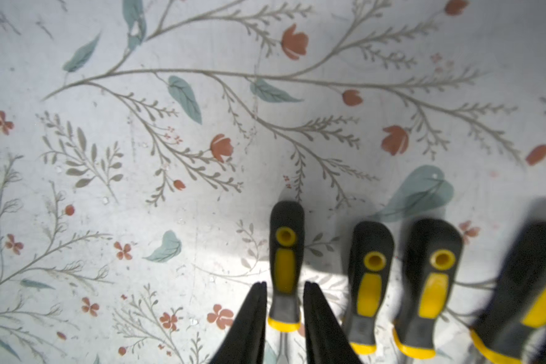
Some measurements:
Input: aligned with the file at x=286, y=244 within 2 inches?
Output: yes
